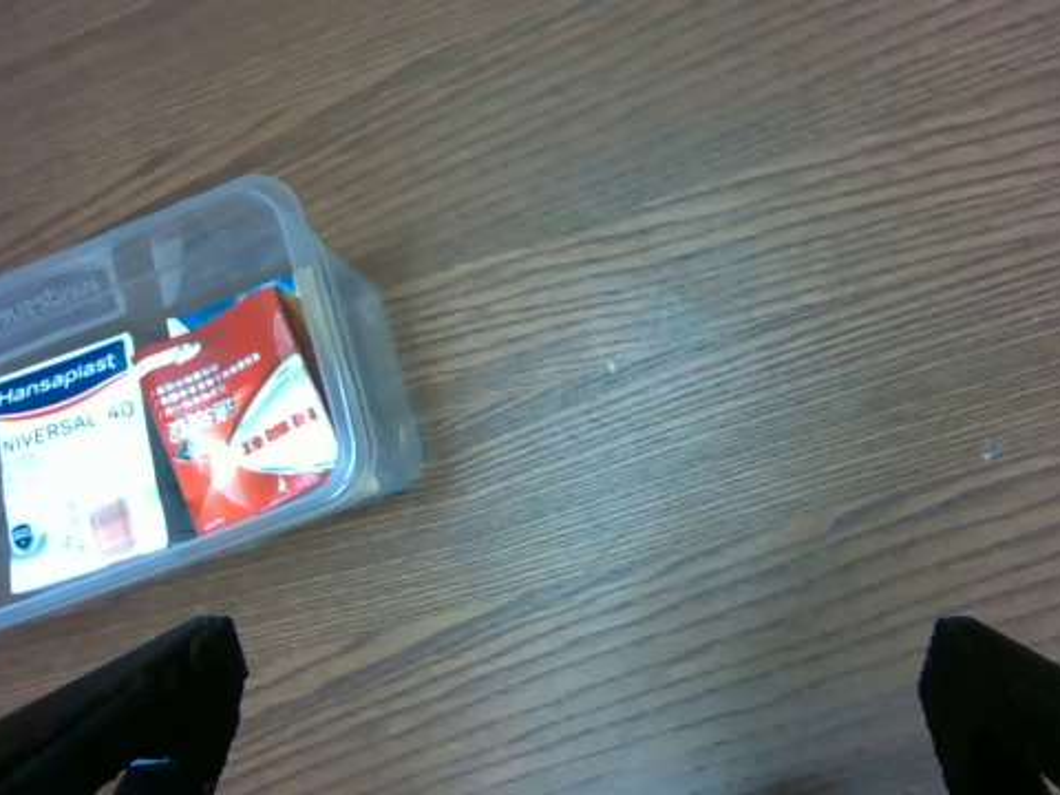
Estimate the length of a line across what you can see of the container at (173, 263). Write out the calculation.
Physical size ~ 13.5 cm
Opposite edges: (48, 260), (157, 572)
Size in the image = sqrt((157 - 48)**2 + (572 - 260)**2) = 330 px
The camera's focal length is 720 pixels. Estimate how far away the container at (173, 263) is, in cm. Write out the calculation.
Distance = focal length * physical size / size in the image = 720 * 13.5 / 330 = 29.5 cm
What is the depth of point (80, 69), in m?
0.419
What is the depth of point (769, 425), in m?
0.326
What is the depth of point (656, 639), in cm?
32.2
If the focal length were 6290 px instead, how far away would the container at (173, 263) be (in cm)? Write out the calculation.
Distance = focal length * physical size / size in the image = 6290 * 13.5 / 330 = 257.3 cm
